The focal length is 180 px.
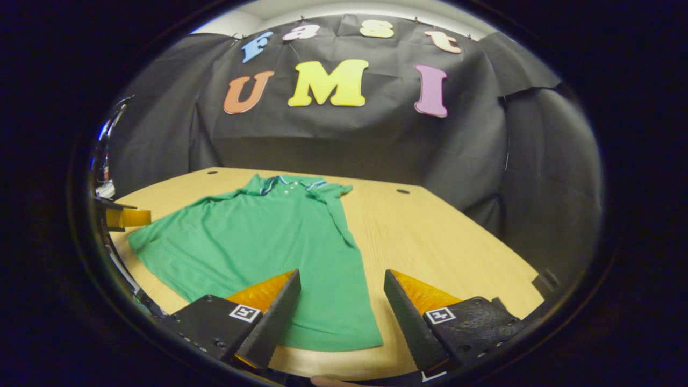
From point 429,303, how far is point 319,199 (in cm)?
39.0

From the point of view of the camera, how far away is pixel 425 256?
0.837ft

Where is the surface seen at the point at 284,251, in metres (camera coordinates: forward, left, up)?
(0.238, 0.092, -0.091)

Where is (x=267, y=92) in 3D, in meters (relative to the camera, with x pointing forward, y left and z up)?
(0.639, 0.381, 0.596)

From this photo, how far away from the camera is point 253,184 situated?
48.1 centimetres

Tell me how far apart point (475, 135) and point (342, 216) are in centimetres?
71.2

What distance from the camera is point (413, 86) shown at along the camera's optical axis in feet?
1.803

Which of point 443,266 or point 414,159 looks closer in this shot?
point 443,266

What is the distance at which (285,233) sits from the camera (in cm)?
28.6

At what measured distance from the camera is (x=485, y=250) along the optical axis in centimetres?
25.9

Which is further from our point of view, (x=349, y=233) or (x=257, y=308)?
(x=349, y=233)

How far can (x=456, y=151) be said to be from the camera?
0.614 meters

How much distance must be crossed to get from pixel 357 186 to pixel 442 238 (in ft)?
1.232

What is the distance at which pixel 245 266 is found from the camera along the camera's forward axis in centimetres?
19.2

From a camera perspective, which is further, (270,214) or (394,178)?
(394,178)

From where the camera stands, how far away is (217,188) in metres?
0.453

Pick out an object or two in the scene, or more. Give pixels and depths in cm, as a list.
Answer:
- shirt (258, 236): 26.6 cm

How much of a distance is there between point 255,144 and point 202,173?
32.0 cm
